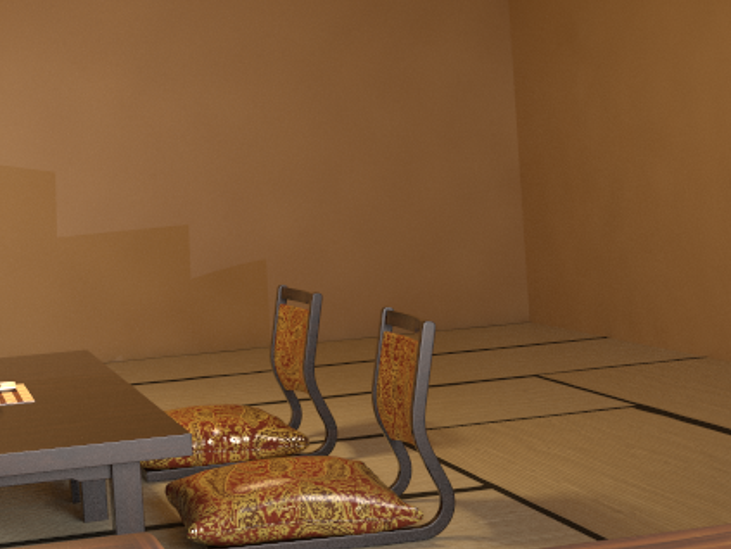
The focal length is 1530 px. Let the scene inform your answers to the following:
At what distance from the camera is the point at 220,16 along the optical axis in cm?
811

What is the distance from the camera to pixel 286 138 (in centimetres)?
825

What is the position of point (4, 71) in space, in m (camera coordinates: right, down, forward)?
(-1.87, -1.05, 7.80)

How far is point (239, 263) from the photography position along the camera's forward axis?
8214 millimetres

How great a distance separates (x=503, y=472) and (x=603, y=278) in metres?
3.27

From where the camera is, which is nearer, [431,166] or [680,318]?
[680,318]

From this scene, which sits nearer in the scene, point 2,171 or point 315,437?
point 315,437

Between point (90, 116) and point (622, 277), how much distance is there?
9.32 ft

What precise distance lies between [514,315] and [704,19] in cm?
254

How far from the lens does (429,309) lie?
855 centimetres

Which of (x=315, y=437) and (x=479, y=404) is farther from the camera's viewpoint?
(x=479, y=404)

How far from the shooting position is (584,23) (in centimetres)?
770

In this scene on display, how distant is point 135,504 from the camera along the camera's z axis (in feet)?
11.8

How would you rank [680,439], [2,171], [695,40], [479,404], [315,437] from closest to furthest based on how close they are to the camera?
1. [680,439]
2. [315,437]
3. [479,404]
4. [695,40]
5. [2,171]

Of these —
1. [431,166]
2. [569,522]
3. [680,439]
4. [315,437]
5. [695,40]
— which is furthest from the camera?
[431,166]

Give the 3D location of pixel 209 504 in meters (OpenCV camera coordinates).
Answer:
(-0.38, 0.57, 3.78)

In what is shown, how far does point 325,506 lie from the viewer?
3796mm

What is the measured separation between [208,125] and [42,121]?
883 mm

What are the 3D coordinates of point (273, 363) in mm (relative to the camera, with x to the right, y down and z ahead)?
(-320, 309, 5349)

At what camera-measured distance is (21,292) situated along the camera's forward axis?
310 inches

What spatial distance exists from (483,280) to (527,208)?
18.7 inches

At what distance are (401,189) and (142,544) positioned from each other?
6763 mm

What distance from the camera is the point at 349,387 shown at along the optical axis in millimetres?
6587
